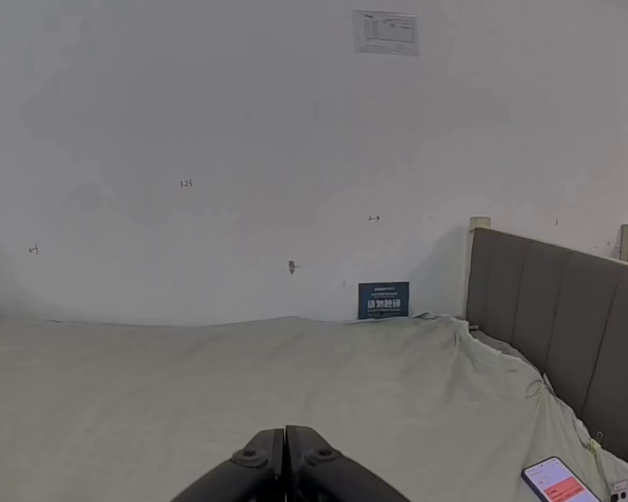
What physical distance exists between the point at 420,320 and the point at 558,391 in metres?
0.564

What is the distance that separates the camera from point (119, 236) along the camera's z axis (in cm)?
116.2

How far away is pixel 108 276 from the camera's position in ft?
3.864

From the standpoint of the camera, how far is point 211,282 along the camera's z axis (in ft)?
3.951

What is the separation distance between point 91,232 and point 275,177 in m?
0.674

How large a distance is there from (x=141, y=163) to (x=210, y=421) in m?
0.881

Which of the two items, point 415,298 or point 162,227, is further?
point 415,298

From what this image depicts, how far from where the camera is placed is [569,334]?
625 mm

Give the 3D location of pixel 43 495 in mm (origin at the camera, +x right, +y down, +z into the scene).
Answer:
(-398, 359, 373)

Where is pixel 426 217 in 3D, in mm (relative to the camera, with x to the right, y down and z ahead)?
(378, -113, 1220)

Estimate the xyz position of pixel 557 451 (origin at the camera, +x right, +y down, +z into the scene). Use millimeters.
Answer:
(407, 321, 471)

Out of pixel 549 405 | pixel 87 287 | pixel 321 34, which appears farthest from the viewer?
pixel 87 287

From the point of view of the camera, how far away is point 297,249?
3.967 feet

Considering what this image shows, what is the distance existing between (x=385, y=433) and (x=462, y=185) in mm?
910

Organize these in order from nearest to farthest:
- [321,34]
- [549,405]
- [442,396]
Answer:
1. [549,405]
2. [442,396]
3. [321,34]

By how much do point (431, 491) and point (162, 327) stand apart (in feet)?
3.118

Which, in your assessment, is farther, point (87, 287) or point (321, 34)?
point (87, 287)

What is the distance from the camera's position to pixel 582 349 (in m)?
0.575

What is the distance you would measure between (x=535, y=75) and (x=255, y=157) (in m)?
1.090

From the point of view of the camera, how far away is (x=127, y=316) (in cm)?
119.9

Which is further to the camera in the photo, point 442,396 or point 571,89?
point 571,89

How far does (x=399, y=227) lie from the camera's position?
1220 mm

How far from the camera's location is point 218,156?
114.9cm
